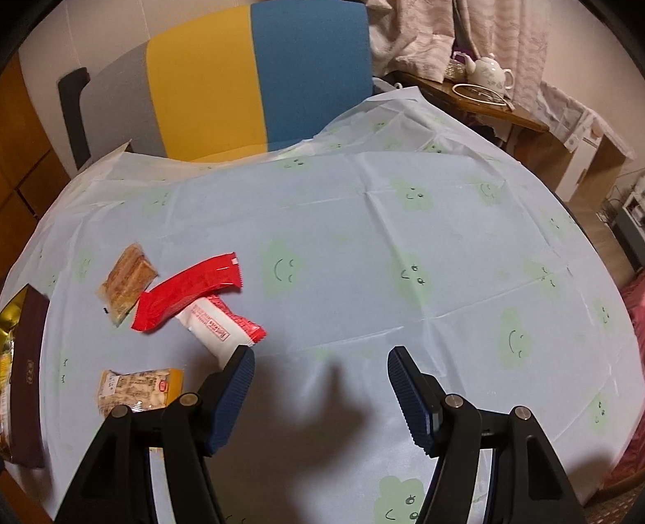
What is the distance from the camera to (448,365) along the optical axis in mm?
178

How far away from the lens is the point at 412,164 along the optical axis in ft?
1.153

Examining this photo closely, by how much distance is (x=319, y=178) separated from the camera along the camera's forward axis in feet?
1.077

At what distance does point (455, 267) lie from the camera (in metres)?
0.237

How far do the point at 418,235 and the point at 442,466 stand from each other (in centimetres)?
24.5

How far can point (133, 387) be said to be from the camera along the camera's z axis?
0.147 metres

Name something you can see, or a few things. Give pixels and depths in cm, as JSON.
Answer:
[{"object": "white-and-red packet", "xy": [222, 328], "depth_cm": 19.2}]

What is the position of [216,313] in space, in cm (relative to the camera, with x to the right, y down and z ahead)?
(-9.1, 4.3, 20.2)

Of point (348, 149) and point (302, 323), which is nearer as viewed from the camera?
point (302, 323)

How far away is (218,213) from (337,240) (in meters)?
0.154

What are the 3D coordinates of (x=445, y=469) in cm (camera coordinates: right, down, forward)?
(3.2, 5.1, 4.2)

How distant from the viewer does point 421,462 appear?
13.3 cm

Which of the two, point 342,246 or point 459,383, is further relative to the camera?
point 342,246

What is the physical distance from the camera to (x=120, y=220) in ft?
1.015

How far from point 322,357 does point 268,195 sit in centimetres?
21.2

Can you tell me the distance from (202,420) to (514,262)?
1.063ft

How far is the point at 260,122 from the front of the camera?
0.745 meters
